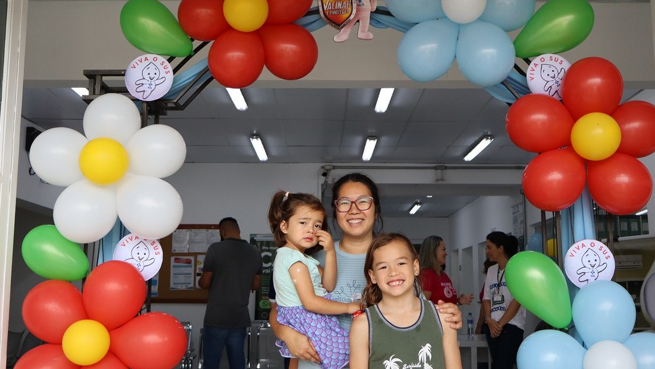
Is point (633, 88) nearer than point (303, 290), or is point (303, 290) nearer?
point (303, 290)

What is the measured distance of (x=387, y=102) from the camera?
6147 mm

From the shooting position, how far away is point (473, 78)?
2536 millimetres

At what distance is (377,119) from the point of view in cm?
692

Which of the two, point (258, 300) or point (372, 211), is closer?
point (372, 211)

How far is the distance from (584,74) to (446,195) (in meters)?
7.37

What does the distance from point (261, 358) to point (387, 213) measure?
8.19 metres

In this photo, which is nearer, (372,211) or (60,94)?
(372,211)

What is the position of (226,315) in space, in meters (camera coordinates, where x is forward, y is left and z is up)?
(5.15, 0.82, -1.06)

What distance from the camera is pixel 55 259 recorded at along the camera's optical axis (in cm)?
240

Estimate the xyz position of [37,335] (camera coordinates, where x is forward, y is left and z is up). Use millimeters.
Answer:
(2346, 1064, -554)

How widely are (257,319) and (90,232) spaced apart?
6.45 m

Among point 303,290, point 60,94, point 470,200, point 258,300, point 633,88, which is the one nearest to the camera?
point 303,290

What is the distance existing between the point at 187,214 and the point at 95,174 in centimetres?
701

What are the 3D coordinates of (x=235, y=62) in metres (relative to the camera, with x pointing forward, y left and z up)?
(2.55, 0.37, 0.49)

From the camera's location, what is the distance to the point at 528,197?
2.49 metres

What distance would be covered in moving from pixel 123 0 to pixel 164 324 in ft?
9.16

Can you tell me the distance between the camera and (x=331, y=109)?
660 centimetres

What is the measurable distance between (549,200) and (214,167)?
24.3 feet

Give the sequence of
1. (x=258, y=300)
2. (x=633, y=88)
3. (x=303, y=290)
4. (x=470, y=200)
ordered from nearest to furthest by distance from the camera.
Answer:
(x=303, y=290)
(x=633, y=88)
(x=258, y=300)
(x=470, y=200)

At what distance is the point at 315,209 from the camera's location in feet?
8.33

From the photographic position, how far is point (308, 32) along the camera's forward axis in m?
2.75

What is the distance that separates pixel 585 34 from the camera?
8.37ft
